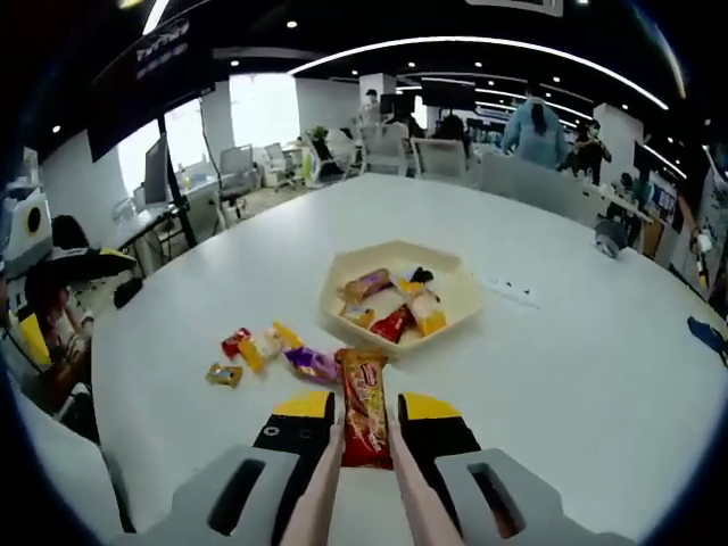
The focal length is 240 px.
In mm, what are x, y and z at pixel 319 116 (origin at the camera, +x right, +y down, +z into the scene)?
(-1206, -4042, 4805)

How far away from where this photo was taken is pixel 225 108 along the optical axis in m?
3.166

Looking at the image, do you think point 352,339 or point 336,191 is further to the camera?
point 336,191

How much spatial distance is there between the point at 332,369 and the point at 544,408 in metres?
0.228

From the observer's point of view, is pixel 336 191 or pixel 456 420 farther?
pixel 336 191

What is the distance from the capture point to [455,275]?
34.5 centimetres

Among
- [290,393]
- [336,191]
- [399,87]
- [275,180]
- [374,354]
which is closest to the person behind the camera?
[374,354]

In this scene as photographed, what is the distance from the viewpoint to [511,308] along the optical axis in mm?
301

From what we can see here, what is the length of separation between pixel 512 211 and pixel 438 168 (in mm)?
1222

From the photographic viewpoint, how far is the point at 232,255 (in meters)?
0.461

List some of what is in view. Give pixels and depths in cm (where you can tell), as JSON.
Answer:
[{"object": "red snack bar", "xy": [364, 421], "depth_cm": 11.0}, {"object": "cream six-sided tray", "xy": [455, 307], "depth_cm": 29.5}, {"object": "big white table", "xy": [592, 375]}]

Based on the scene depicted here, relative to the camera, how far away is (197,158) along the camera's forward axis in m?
3.199

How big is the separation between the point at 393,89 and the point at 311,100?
2.145m

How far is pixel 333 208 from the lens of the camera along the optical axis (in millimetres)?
645

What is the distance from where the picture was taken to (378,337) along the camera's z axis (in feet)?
0.779

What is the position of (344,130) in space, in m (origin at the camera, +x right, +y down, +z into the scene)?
(-0.332, -2.072, 2.819)

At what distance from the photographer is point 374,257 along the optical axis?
387mm

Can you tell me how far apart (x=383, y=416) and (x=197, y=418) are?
217 millimetres
